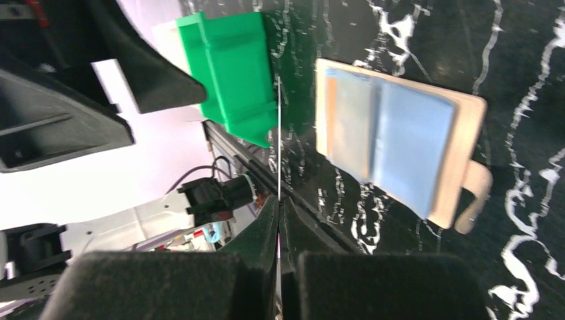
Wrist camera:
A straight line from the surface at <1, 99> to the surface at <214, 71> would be 203mm long.
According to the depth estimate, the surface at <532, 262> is 175mm from the camera.
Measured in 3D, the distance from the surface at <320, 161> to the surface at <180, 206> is 294mm.
